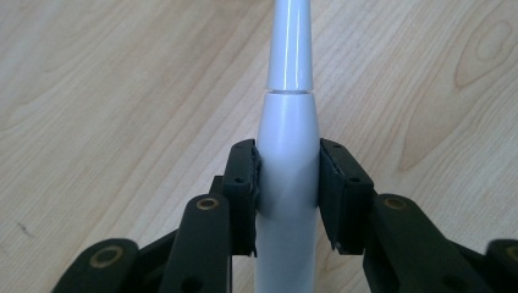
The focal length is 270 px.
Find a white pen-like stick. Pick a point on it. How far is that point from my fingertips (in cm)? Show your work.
Where the fingertips would meet: pixel (281, 164), depth ≈ 11.4 cm
White pen-like stick: pixel (288, 145), depth ≈ 8.8 cm
Forward = object depth − fingertip depth = 8.8 − 11.4 = -2.6 cm
Right of the fingertips ≈ 0.0 cm
Down from the fingertips ≈ -0.8 cm
Distance = √(forward² + right² + down²) = √((-2.6)² + 0.0² + (-0.8)²) = 2.7 cm
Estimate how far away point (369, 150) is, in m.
0.15
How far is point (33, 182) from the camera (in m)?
0.19
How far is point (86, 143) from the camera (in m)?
0.18
